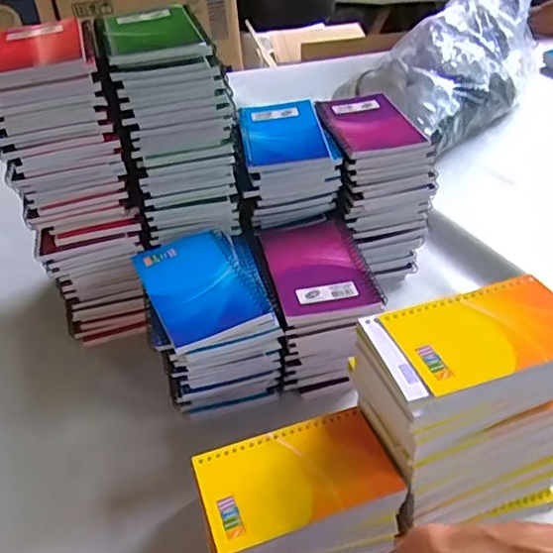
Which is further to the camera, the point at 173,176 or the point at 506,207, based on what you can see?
the point at 506,207

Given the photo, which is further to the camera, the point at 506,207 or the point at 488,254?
the point at 506,207

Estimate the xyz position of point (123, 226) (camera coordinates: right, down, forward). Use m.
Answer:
(-0.146, -0.048, 0.566)

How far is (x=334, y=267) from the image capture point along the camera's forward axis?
520 millimetres

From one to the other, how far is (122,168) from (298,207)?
178mm

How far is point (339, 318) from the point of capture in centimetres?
48.9

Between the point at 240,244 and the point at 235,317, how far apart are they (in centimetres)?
11.3

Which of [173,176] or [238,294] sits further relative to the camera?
[173,176]

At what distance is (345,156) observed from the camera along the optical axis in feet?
1.906

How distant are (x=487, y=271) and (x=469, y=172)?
1.751 ft

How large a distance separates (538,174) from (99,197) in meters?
0.892

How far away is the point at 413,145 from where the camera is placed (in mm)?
581

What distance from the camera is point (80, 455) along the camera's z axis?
0.517 metres

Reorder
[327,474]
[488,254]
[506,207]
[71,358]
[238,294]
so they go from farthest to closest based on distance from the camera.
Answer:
1. [506,207]
2. [488,254]
3. [71,358]
4. [238,294]
5. [327,474]

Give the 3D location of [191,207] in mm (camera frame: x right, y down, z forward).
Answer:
(-82, -66, 570)

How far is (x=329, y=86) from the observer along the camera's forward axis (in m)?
1.115

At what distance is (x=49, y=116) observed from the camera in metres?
0.488

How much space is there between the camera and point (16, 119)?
0.482 meters

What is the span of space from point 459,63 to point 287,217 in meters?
0.479

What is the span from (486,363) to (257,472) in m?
0.172

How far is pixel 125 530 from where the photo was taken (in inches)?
18.04

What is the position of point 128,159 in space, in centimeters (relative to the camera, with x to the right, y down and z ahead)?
(-13.1, -10.4, 52.5)

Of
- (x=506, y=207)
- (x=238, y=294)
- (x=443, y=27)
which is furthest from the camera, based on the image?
(x=506, y=207)
